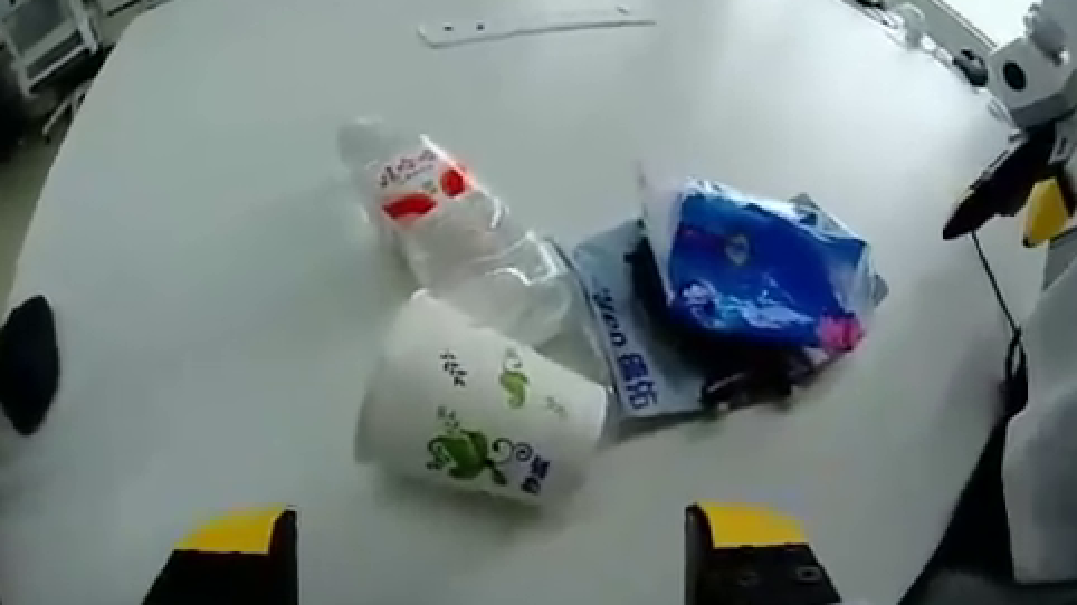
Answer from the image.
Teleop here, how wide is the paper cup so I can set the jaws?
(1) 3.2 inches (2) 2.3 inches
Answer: (1)
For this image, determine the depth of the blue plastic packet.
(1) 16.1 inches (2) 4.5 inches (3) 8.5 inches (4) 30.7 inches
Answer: (3)
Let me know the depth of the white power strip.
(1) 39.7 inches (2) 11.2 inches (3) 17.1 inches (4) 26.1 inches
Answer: (3)
